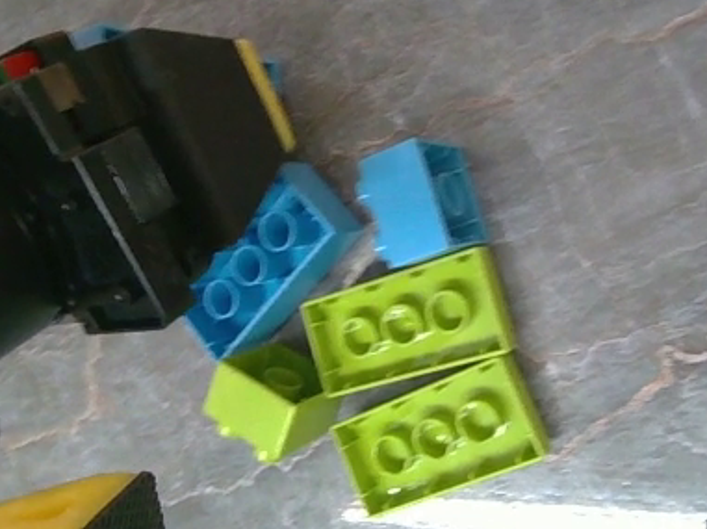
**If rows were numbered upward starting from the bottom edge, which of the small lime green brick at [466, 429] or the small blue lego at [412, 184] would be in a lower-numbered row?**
the small lime green brick

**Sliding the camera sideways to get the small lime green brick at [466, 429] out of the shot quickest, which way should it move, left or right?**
left

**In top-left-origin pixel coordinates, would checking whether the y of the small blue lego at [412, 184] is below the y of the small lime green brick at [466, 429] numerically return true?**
yes

